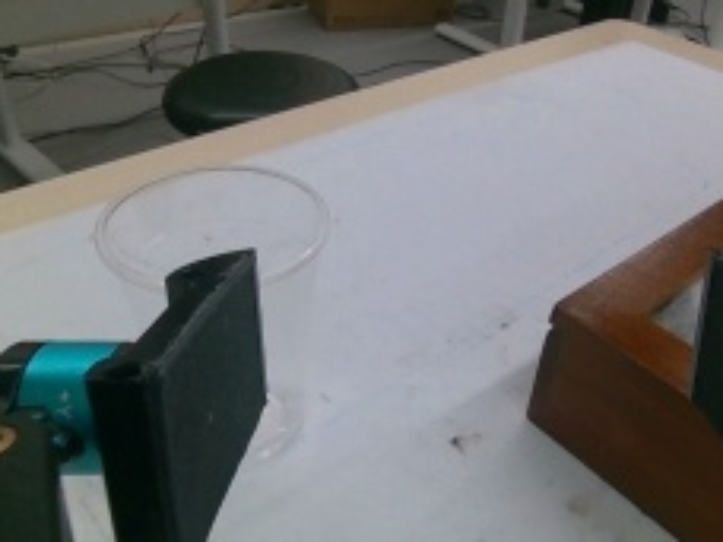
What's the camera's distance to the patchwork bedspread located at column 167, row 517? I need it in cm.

I can't see the patchwork bedspread here.

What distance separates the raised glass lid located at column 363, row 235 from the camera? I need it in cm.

I can't spot any raised glass lid.

